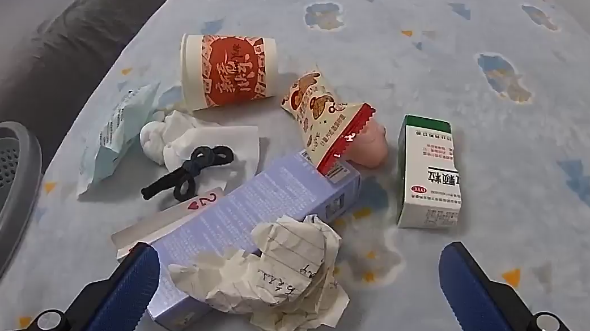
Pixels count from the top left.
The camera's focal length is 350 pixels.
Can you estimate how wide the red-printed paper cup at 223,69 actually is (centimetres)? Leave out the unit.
8.0
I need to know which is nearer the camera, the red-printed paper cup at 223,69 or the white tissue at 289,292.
white tissue
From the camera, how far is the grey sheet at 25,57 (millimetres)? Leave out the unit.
465
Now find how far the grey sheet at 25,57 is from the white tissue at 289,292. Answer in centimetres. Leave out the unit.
63.1
